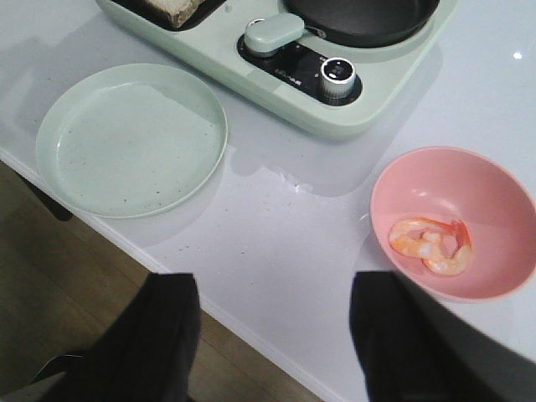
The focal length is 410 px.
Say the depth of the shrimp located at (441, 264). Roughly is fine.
36 centimeters from the camera.
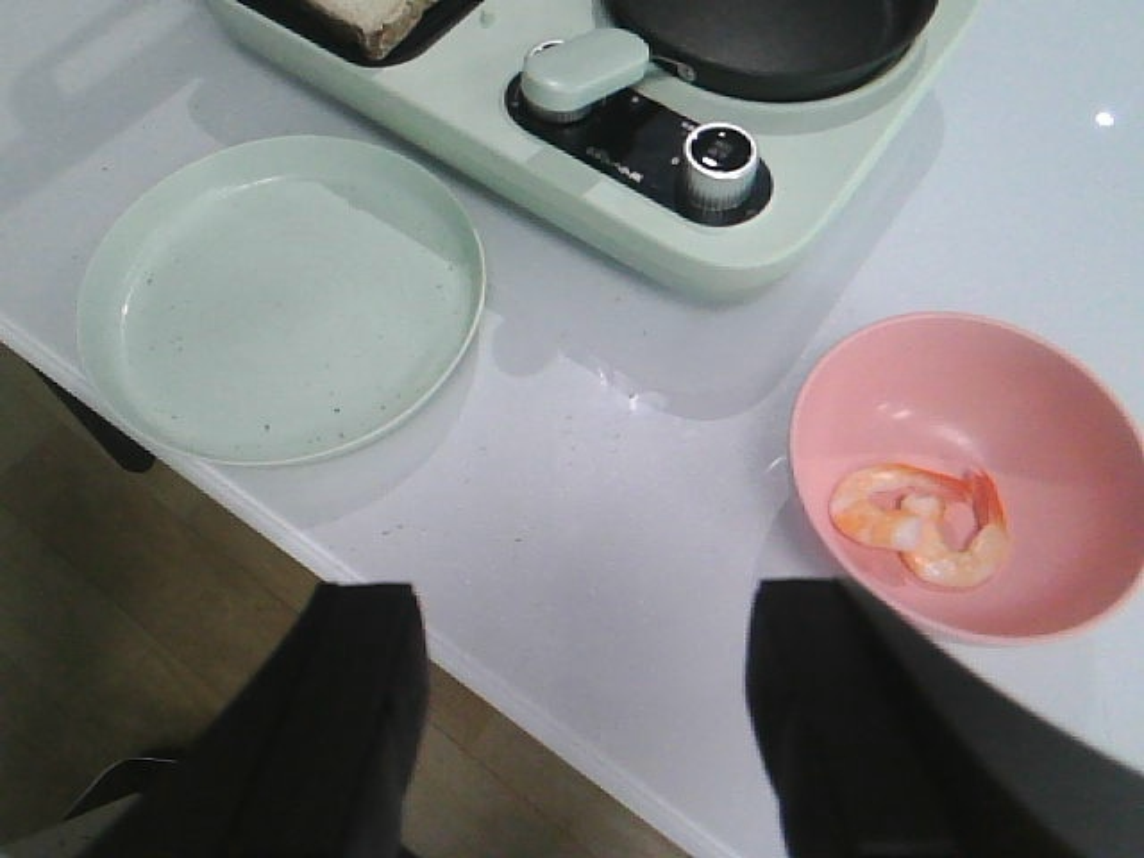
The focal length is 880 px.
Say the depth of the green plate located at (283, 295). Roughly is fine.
43 centimeters from the camera.
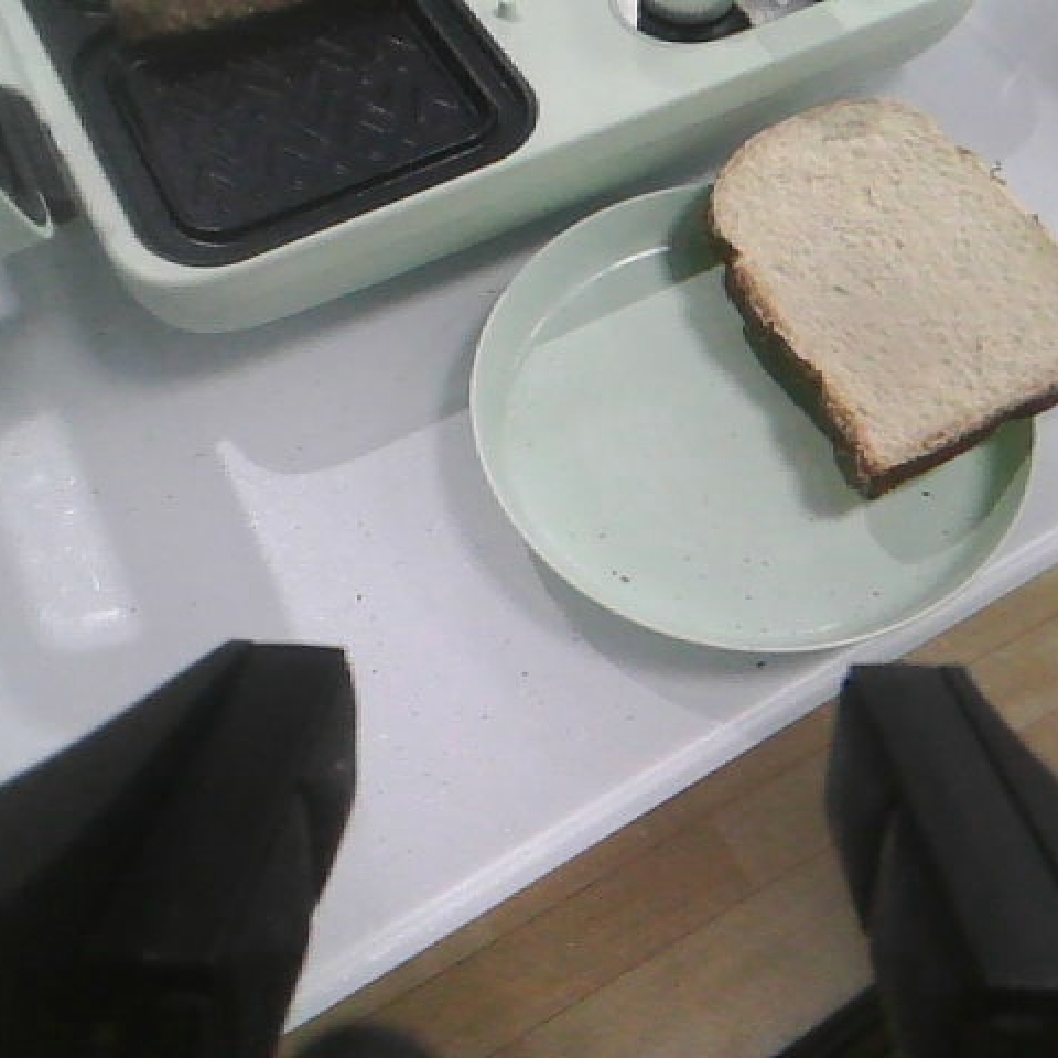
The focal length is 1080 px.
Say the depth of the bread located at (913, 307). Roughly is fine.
36 centimeters from the camera.
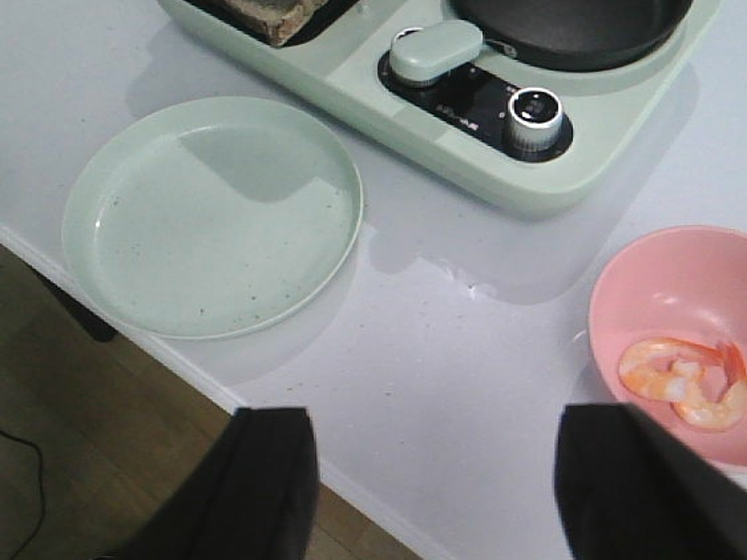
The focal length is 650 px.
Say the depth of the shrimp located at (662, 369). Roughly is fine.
37 centimeters from the camera.
